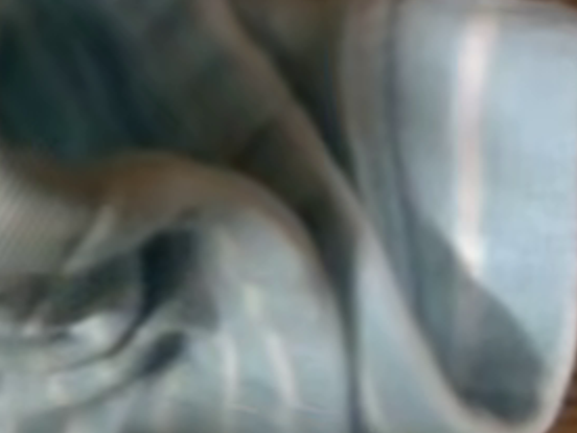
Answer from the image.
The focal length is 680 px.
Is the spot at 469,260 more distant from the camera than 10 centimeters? no
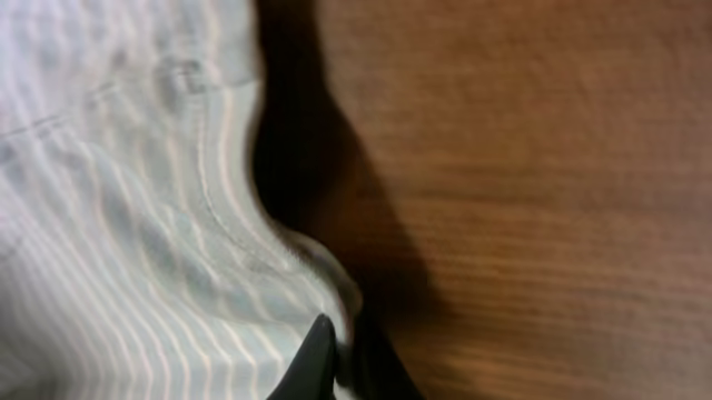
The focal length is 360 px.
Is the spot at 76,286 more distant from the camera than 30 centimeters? no
